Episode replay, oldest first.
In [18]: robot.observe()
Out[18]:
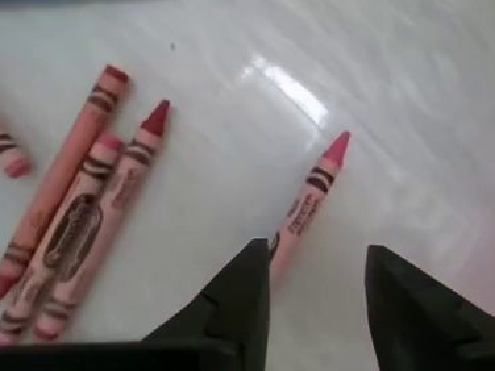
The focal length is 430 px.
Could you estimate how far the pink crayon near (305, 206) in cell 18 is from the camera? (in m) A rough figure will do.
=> 0.13m
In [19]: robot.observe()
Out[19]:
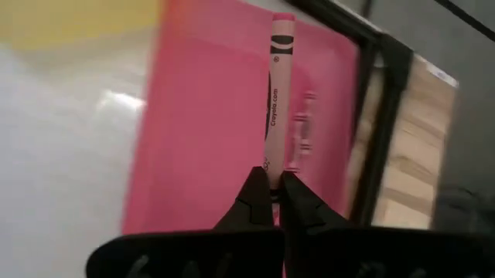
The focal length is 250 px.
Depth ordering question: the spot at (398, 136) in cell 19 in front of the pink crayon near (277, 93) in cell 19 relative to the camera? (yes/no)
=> no
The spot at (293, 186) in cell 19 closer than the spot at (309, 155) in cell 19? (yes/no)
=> yes
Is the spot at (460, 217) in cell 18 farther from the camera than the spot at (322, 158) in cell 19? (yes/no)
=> no
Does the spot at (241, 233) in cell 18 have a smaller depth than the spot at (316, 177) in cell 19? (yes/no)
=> yes
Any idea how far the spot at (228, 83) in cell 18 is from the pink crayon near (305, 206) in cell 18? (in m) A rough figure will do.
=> 0.05m
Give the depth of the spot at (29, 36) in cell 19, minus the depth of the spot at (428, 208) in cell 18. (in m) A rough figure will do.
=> 0.08m
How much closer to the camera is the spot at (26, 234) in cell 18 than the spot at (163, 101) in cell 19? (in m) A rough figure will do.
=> 0.09m
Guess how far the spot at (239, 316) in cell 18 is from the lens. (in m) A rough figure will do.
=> 0.07m
